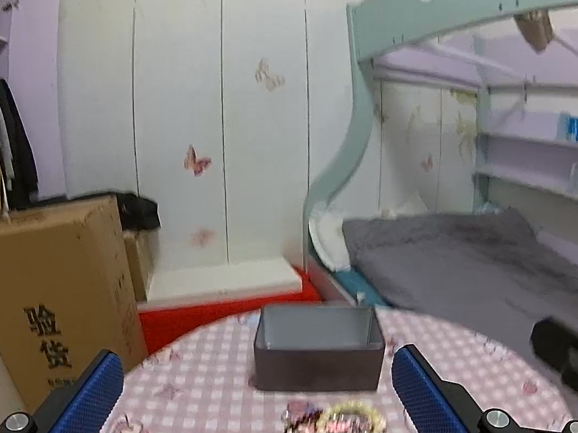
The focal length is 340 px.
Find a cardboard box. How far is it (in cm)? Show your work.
Position in the image: (139, 252)
Edge pixels: (136, 231), (144, 301)
Size in the image = √((144 - 136)² + (301 - 231)²) = 70 px
Real size ≈ 27.0 cm
Distance from the camera = focal length · real size / size in the image = 340 · 27.0 / 70 = 131.1 cm
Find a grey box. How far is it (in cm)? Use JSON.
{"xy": [327, 336], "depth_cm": 43.2}
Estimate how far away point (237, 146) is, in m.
1.449
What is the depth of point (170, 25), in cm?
120.1
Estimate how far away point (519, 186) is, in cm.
144.5
